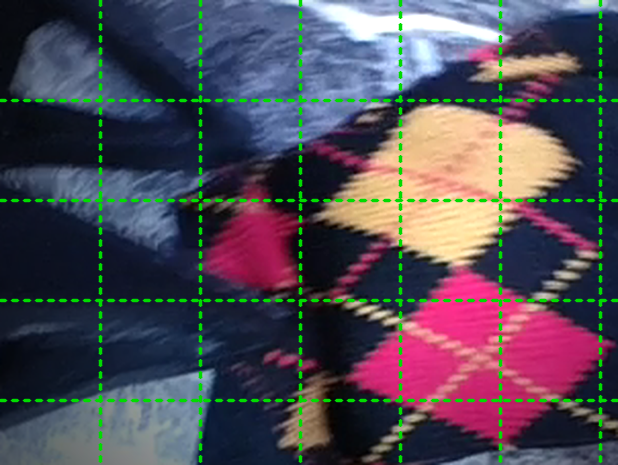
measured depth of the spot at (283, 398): 140 mm
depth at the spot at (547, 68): 142 mm
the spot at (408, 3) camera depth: 169 mm
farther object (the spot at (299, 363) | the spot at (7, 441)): the spot at (7, 441)
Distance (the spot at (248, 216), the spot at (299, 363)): 35 mm
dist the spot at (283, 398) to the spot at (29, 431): 100 mm
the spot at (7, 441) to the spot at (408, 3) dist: 171 mm
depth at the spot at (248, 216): 155 mm
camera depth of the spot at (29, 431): 195 mm
